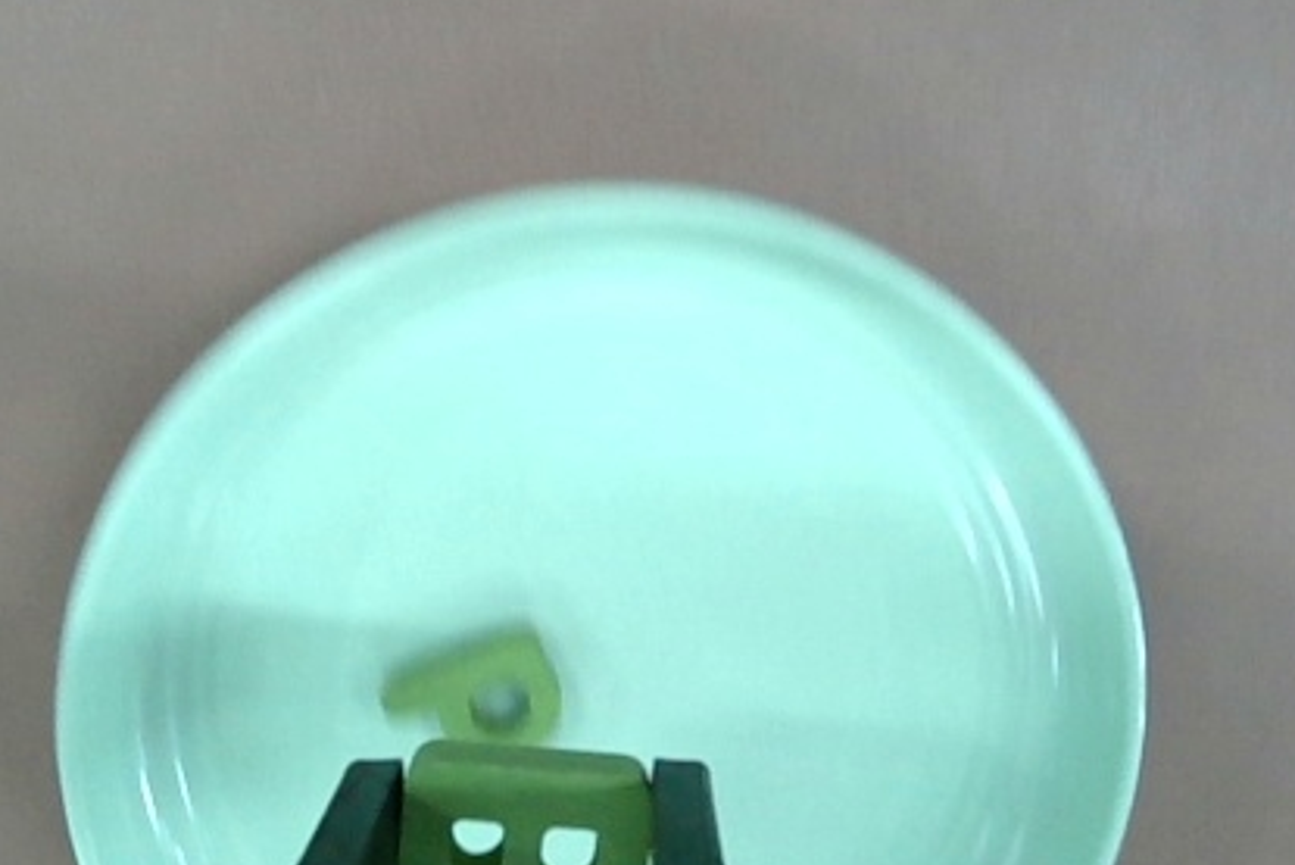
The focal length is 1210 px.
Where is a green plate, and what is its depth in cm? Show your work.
Location: (675, 429)
Endpoints: (84, 568), (1132, 578)
Span in pixels = √((1132 − 84)² + (578 − 568)²) = 1048 px
Physical span ≈ 18.5 cm
Distance from the camera = focal length × physical span ÷ span in pixels = 1210 × 18.5 ÷ 1048 = 21.4 cm
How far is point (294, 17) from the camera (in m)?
0.220
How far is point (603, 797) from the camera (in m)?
0.147
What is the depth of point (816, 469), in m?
0.234
